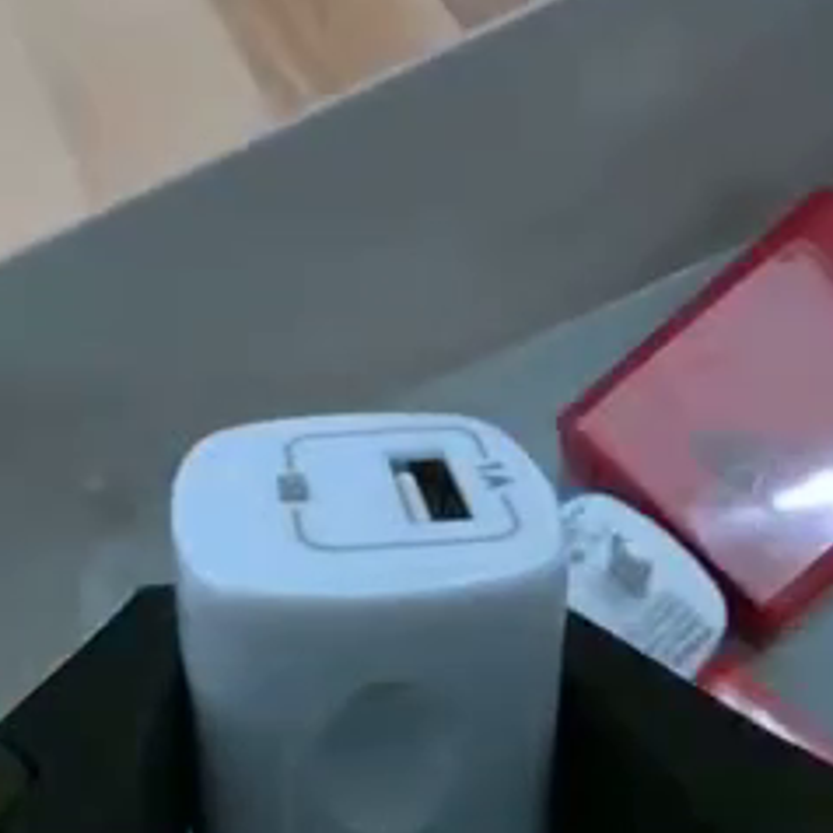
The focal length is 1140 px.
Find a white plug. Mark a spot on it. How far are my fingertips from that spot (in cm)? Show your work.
Where the fingertips would meet: pixel (359, 642), depth ≈ 10.9 cm
White plug: pixel (362, 519), depth ≈ 8.1 cm
Forward = object depth - fingertip depth = 8.1 - 10.9 = -2.8 cm
Right of the fingertips ≈ -0.3 cm
Down from the fingertips ≈ -1.4 cm
Total distance = √(forward² + right² + down²) = √((-2.8)² + (-0.3)² + (-1.4)²) = 3.1 cm
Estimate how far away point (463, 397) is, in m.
0.207
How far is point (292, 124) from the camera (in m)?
0.144
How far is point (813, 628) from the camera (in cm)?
18.0
